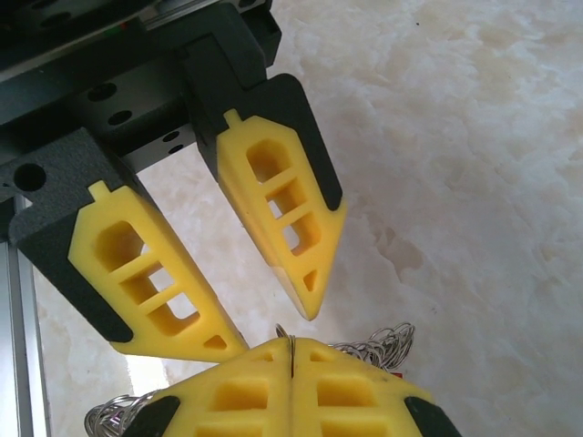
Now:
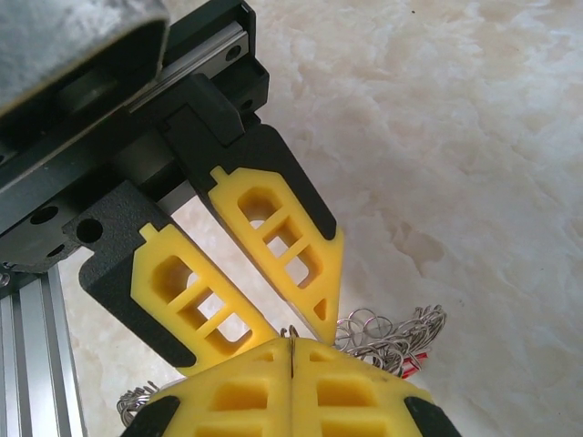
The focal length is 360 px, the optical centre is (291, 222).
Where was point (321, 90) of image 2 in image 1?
[320, 87]
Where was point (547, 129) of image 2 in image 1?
[528, 157]
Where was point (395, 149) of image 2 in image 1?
[387, 156]
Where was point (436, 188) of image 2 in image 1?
[422, 198]
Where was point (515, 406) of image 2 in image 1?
[472, 409]
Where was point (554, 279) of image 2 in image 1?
[519, 297]
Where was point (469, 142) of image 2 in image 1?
[457, 159]
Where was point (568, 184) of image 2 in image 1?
[541, 211]
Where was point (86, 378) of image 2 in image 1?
[51, 350]
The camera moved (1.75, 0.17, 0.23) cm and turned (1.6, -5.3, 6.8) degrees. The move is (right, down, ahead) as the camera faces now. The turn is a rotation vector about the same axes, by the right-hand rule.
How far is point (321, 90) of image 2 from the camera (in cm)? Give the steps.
In image 1: (320, 87)
Lens distortion: small
Without the rotation = (320, 87) rotated by (-1.6, 5.3, -6.8) degrees = (338, 93)
Parallax in x = 338 - 321 = 17 px
Pixels from centre = 338 - 291 = 47 px
Depth = (focal length * move right - pixels from centre * move ahead) / parallax = (360 * 1.75 - 47 * 0.23) / 17 = (630 - 10.81) / 17 = 619.19 / 17 = 36.4 cm
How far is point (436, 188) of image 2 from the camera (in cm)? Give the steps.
In image 1: (422, 198)
Lens distortion: small
Without the rotation = (422, 198) rotated by (-1.6, 5.3, -6.8) degrees = (457, 189)
Parallax in x = 457 - 436 = 21 px
Pixels from centre = 457 - 291 = 166 px
Depth = (focal length * move right - pixels from centre * move ahead) / parallax = (360 * 1.75 - 166 * 0.23) / 21 = (630 - 38.18) / 21 = 591.82 / 21 = 28.2 cm
